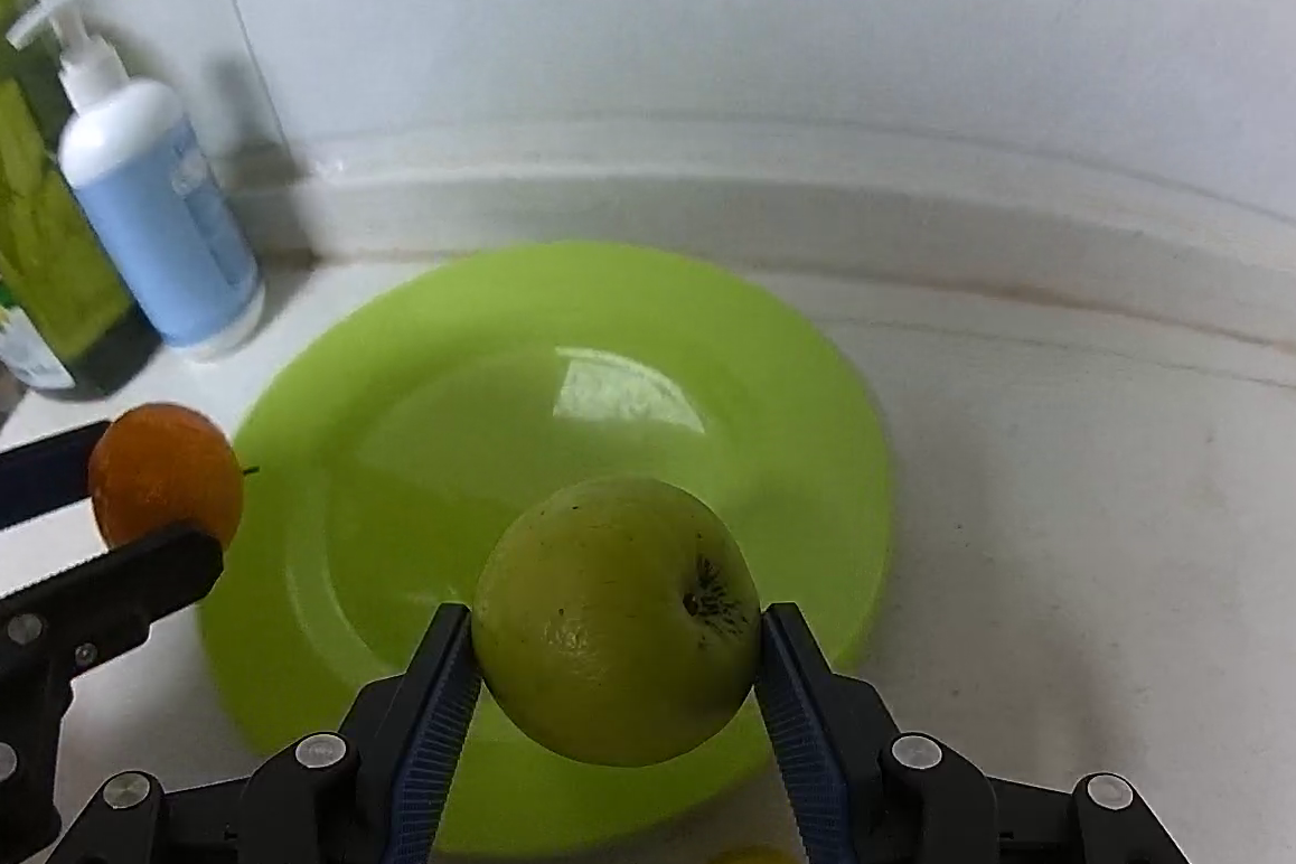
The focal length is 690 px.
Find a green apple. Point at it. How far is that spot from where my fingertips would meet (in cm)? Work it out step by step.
Where the fingertips would meet: pixel (622, 623), depth ≈ 12.9 cm
Green apple: pixel (616, 620), depth ≈ 9.6 cm
Forward = object depth - fingertip depth = 9.6 - 12.9 = -3.3 cm
Right of the fingertips ≈ -0.1 cm
Down from the fingertips ≈ -1.0 cm
Distance = √(forward² + right² + down²) = √((-3.3)² + (-0.1)² + (-1.0)²) = 3.4 cm
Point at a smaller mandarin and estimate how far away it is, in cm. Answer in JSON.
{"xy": [161, 463], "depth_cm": 12.3}
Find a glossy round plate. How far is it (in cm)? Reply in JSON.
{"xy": [504, 377], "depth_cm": 25.1}
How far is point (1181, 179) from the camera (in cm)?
20.6
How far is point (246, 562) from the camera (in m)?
0.198
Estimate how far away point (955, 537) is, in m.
0.196
